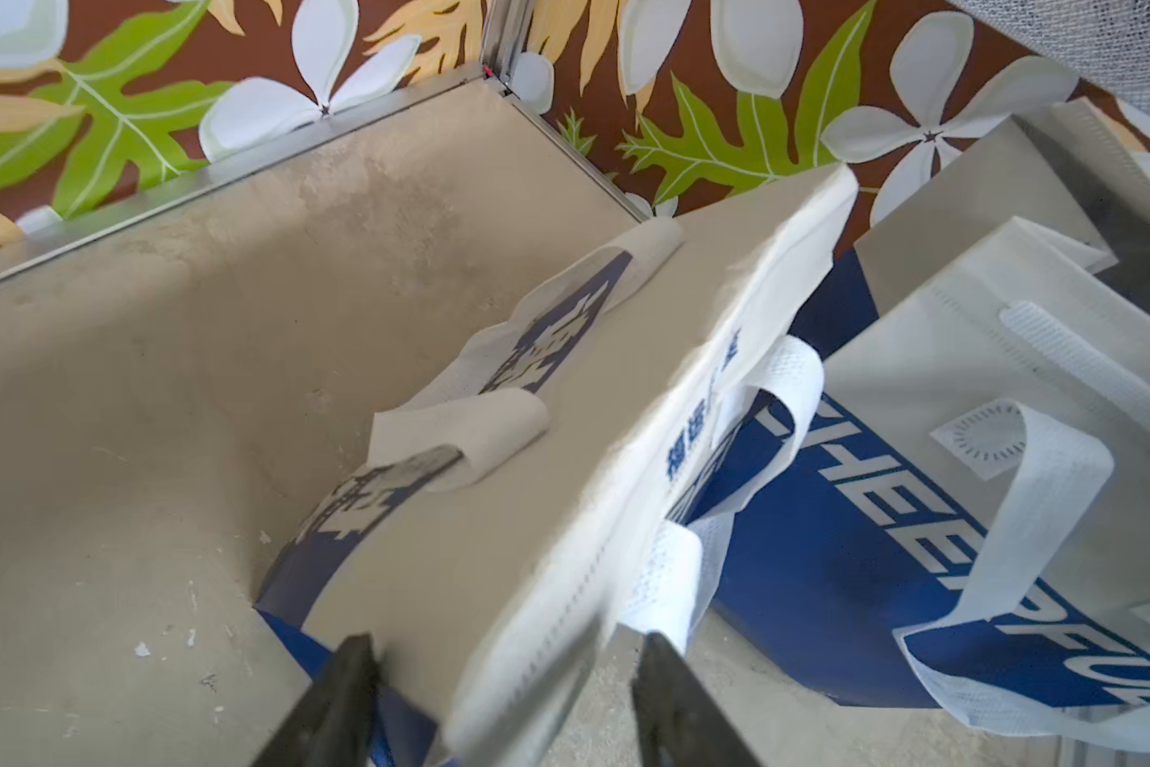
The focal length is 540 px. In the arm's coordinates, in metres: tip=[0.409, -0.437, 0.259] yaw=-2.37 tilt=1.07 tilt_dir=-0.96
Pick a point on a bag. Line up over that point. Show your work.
Bag: at (1014, 546)
Spot straight below the gripper: (512, 668)
Error right in the image: about 0.189 m
Error up in the image: about 0.042 m
Image right, in the arm's axes = (cos(yaw), sin(yaw)) = (cos(-2.37), sin(-2.37)) = (-0.717, -0.697)
Image up, in the arm's axes = (-sin(yaw), cos(yaw)) = (0.697, -0.717)
Move = error right * image right + error up * image up = 0.189 * (-0.717, -0.697) + 0.042 * (0.697, -0.717) = (-0.106, -0.162) m
Goal = tip + move = (0.409, -0.437) + (-0.106, -0.162) = (0.303, -0.599) m
Length of the move = sqrt((-0.106)^2 + (-0.162)^2) = 0.194 m
Lined up before moving (within 0.02 m)? 0.194 >= 0.02, so no
